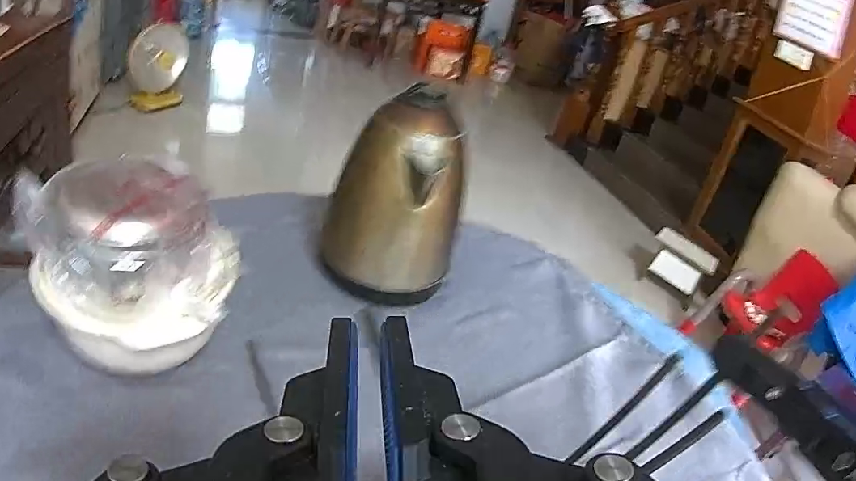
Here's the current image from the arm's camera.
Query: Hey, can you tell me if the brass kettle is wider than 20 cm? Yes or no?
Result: no
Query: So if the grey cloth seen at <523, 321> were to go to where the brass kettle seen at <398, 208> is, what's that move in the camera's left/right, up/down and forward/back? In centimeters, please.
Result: 15.8 cm left, then 13.6 cm up, then 7.2 cm back
